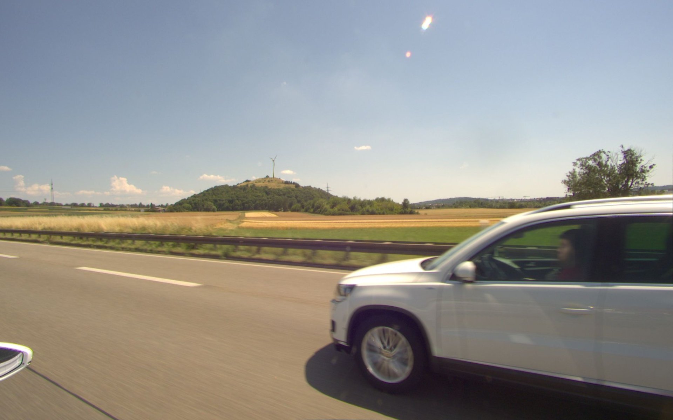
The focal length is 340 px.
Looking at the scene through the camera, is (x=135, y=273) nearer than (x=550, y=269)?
No

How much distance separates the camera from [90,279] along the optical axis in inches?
347

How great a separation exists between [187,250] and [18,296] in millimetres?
8599

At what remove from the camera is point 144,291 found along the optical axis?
7.29 metres

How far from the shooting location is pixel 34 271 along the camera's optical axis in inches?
399

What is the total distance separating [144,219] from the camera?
28.4 meters

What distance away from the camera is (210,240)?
14527mm

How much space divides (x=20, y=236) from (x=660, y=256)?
36.5 metres

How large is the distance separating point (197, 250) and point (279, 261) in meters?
5.18

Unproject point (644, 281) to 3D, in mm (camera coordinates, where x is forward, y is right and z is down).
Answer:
(2986, 2668, 541)

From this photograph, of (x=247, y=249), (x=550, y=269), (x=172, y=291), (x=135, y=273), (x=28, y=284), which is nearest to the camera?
(x=550, y=269)

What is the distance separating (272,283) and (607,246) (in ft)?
22.8

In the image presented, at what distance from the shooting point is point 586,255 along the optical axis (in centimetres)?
229

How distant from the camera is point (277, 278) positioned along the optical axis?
906 cm

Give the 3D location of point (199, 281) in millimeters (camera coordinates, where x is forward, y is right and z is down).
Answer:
(8507, -3393, 1550)

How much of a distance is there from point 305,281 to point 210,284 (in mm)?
2233

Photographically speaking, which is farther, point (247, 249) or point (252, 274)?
point (247, 249)

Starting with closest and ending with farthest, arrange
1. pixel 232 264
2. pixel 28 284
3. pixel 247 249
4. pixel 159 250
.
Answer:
pixel 28 284, pixel 232 264, pixel 247 249, pixel 159 250

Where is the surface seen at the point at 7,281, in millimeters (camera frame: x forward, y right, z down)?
(8452, -8080, 1541)

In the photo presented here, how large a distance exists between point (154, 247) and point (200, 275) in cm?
845

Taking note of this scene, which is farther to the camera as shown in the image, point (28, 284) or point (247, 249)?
point (247, 249)

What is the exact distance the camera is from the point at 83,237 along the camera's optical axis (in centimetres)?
2214

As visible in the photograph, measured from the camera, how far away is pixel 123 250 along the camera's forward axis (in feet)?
57.0
